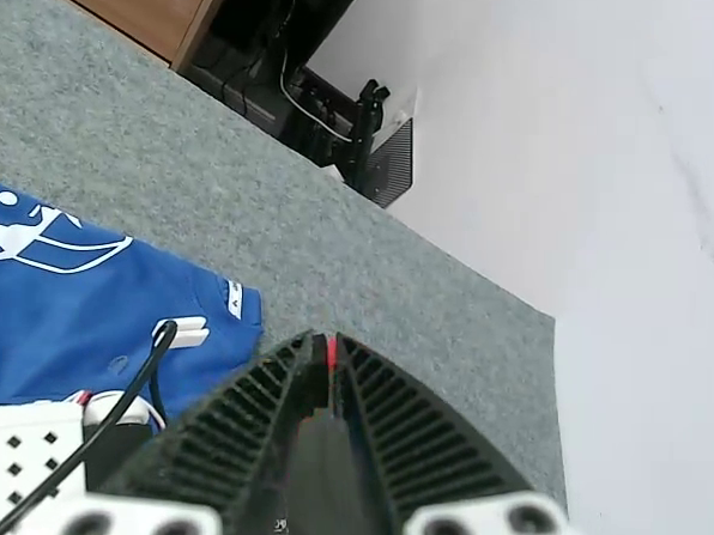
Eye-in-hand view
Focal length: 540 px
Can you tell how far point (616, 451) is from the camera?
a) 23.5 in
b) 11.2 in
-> a
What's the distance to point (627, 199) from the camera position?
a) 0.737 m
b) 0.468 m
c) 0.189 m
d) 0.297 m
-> a
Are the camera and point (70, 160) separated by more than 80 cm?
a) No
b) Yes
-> a
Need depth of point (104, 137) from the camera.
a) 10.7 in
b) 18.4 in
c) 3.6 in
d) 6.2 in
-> b
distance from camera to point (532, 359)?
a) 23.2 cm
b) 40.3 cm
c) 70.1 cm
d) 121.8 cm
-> c
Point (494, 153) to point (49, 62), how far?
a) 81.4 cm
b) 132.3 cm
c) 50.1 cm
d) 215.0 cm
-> a
